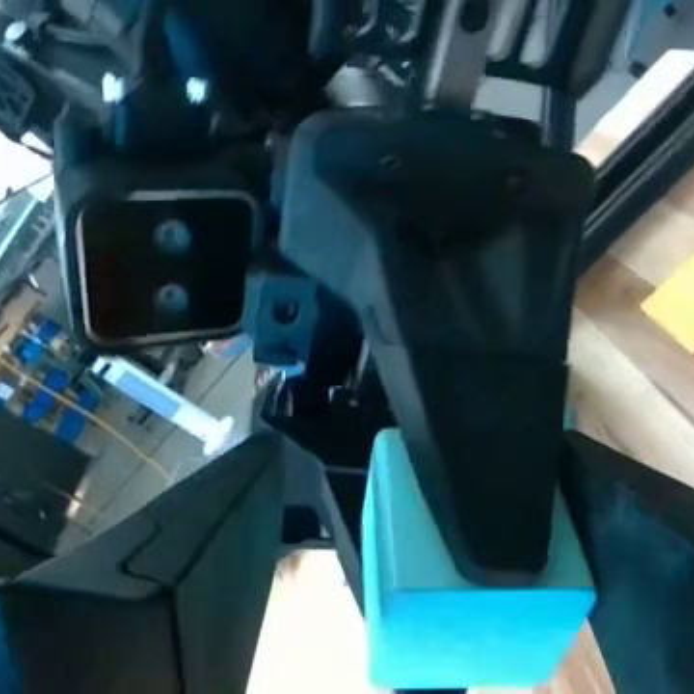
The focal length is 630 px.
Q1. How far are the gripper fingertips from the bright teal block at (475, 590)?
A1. ~3.0 centimetres

